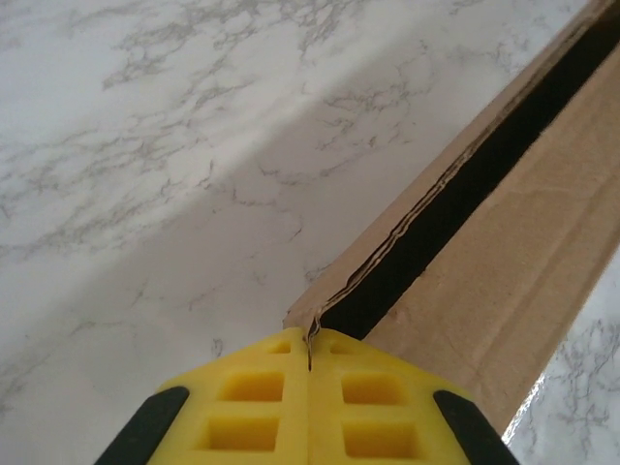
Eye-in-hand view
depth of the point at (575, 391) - 10.7 inches.
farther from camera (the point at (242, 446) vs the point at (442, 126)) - The point at (442, 126).
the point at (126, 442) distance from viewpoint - 2.0 inches.
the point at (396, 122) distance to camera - 14.4 inches.
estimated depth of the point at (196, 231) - 12.0 inches.
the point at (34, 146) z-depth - 12.9 inches.
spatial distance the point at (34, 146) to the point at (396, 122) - 12.9 inches.
